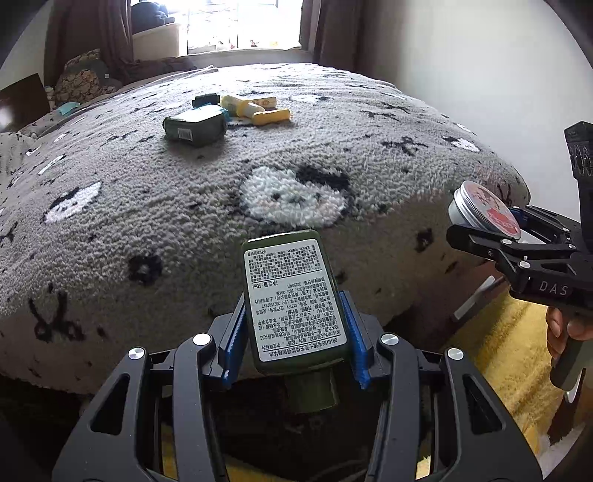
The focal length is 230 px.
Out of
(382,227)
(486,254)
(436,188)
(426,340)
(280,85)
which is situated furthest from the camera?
(426,340)

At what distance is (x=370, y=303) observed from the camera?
21.9 centimetres

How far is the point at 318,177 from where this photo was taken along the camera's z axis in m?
0.19

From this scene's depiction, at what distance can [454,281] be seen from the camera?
0.72 meters

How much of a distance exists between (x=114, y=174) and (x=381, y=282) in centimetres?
30.8

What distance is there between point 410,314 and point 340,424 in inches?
16.20

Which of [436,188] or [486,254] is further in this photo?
[436,188]

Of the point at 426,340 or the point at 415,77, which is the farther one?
the point at 415,77

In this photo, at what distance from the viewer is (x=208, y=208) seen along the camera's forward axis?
15.9 cm

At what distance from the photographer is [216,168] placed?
19.0 cm

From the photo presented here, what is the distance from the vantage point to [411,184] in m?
0.21

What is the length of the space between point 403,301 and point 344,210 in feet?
0.56

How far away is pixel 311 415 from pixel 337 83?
0.90m

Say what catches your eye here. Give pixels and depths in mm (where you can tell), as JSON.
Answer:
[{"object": "yellow rug", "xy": [512, 356]}, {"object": "small green bottle", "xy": [293, 297], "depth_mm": 91}]

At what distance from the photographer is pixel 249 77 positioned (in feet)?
1.88

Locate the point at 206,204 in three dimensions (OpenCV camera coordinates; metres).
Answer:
(-0.069, -0.026, 0.162)

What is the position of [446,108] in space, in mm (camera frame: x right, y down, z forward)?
(960, -842, 1061)

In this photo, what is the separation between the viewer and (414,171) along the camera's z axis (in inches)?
8.63
